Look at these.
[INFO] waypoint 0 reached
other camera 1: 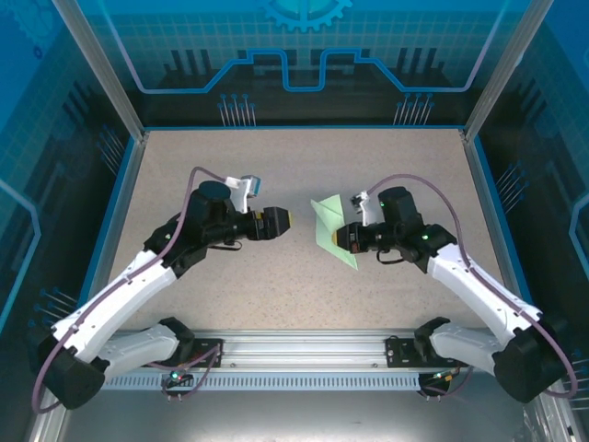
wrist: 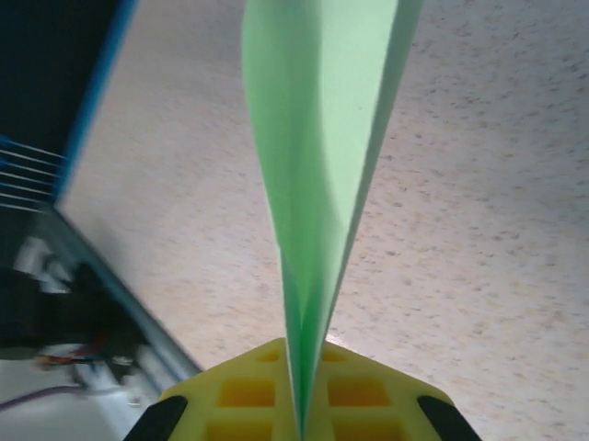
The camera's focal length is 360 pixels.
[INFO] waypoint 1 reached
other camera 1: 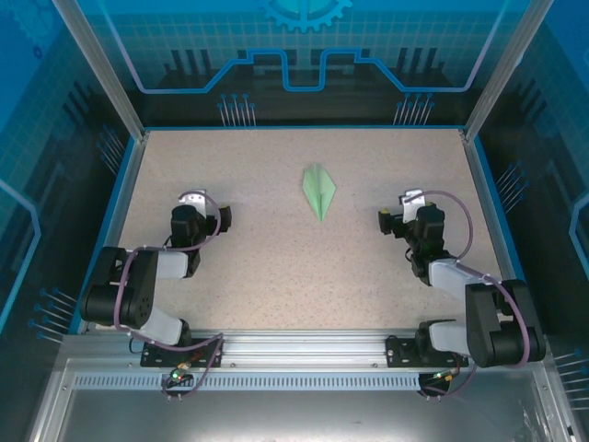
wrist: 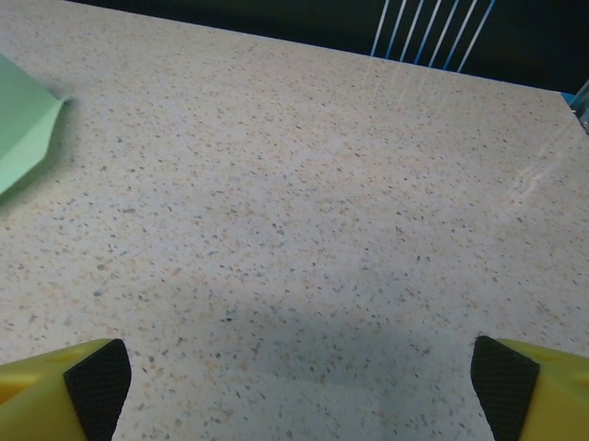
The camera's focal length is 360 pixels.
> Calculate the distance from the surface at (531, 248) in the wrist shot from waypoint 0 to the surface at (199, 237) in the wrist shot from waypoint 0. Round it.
Looks like 12in.
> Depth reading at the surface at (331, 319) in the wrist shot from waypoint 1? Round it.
It's roughly 8in from the lens.
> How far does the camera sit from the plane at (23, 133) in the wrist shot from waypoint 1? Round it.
11in from the camera.
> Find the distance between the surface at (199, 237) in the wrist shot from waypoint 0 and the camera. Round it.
I'd say 15in.
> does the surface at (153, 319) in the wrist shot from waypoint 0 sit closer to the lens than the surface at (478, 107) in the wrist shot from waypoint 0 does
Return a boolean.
False
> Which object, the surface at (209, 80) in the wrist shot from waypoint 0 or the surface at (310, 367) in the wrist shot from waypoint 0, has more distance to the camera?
The surface at (209, 80) in the wrist shot from waypoint 0 is further away.
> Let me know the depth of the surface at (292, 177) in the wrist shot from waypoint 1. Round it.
Roughly 11in from the viewpoint.
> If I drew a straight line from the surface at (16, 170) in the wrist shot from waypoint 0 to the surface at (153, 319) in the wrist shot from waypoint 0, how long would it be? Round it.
Best guess: 17in.
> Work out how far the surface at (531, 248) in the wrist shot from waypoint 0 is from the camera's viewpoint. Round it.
9in, roughly.
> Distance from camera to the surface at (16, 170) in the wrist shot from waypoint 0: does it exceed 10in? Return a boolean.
True
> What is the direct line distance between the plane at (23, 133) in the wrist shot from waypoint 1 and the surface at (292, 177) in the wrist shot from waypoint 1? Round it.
Roughly 8in in a straight line.
